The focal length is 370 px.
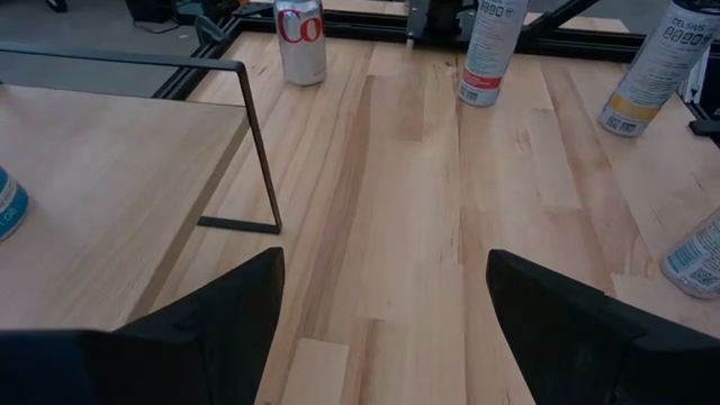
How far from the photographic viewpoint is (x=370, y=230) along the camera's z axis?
14.69 inches

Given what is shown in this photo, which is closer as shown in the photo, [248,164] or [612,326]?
[612,326]

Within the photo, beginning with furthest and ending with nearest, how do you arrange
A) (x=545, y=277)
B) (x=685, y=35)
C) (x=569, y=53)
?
(x=569, y=53) → (x=685, y=35) → (x=545, y=277)

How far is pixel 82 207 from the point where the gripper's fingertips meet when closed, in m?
0.18

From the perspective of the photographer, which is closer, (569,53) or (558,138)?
(558,138)

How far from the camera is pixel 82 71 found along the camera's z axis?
2243 mm

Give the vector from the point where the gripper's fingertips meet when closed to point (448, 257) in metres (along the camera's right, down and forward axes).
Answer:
(0.073, 0.030, 0.244)

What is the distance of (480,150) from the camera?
457 mm

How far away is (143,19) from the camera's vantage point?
2698 millimetres

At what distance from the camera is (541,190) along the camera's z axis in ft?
1.36

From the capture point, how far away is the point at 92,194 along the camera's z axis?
0.666ft

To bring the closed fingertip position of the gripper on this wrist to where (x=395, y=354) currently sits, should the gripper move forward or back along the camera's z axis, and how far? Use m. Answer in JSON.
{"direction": "forward", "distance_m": 0.183}

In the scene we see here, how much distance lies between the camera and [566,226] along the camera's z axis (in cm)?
38.1

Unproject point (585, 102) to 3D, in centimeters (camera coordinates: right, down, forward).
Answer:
(32.9, -15.2, 53.3)

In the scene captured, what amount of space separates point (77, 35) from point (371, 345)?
130.45 inches

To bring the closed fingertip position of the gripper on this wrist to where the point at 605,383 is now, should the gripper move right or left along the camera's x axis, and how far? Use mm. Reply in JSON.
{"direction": "right", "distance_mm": 33}

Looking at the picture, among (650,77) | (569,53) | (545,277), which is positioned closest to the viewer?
(545,277)

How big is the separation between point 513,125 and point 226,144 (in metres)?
0.40

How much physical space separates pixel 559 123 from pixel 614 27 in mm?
378

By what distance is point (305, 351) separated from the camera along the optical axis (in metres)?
0.29

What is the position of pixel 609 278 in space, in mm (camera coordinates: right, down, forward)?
(233, 68, 341)

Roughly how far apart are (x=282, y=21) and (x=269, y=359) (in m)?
0.41

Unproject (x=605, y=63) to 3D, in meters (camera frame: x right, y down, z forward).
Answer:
(0.415, -0.243, 0.614)

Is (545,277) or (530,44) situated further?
(530,44)

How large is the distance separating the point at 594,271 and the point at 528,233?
0.224 ft

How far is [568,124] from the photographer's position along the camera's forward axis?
19.62 inches

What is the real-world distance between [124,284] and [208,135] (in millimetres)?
109
